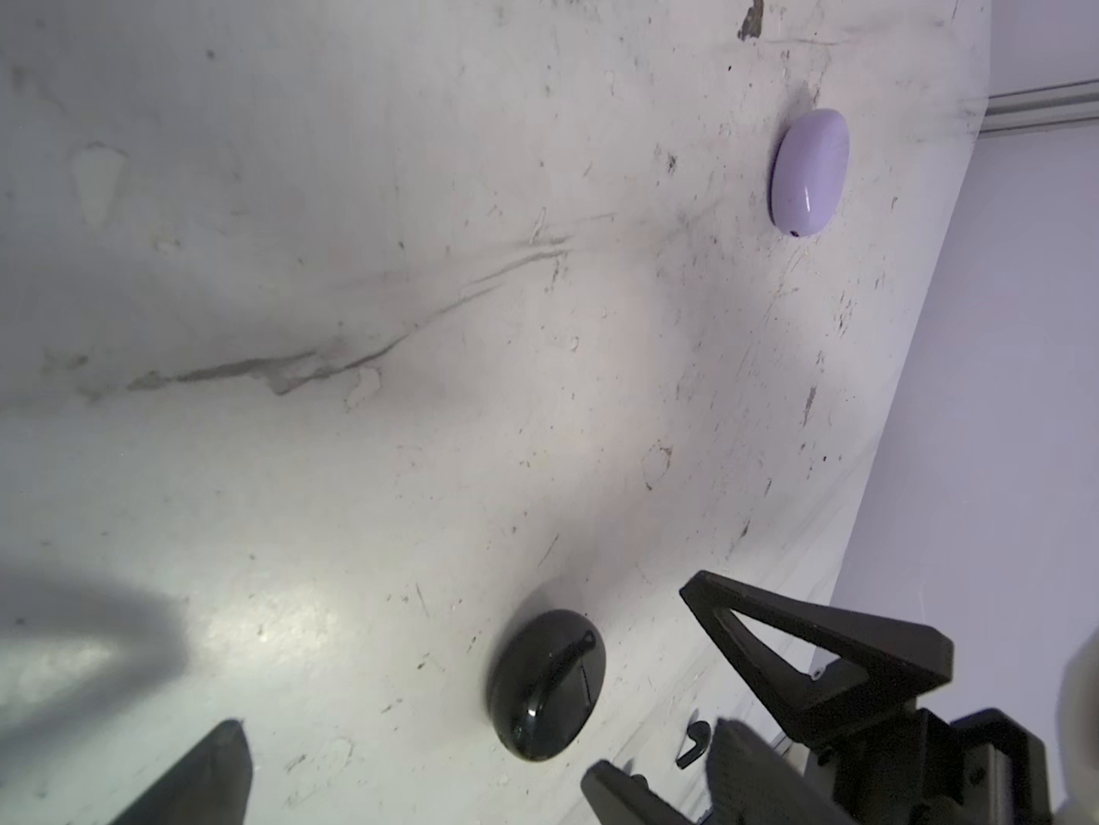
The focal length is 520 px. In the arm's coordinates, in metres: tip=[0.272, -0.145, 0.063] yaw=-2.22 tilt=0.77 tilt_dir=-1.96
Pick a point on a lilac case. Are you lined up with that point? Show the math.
Lilac case: pixel (811, 162)
Going straight down, the gripper lands at: (341, 629)
Error right in the picture ≈ 0.224 m
Error up in the picture ≈ 0.126 m
Picture right, in the arm's axes = (cos(yaw), sin(yaw)) = (cos(-2.22), sin(-2.22)) = (-0.605, -0.797)
Picture up, in the arm's axes = (-sin(yaw), cos(yaw)) = (0.797, -0.605)
Move = error right * picture right + error up * picture up = 0.224 * (-0.605, -0.797) + 0.126 * (0.797, -0.605) = (-0.035, -0.255) m
Goal = tip + move = (0.272, -0.145) + (-0.035, -0.255) = (0.237, -0.400) m
Distance to move = sqrt((-0.035)^2 + (-0.255)^2) = 0.257 m
Lined up (within 0.02 m)? 0.257 >= 0.02, so no
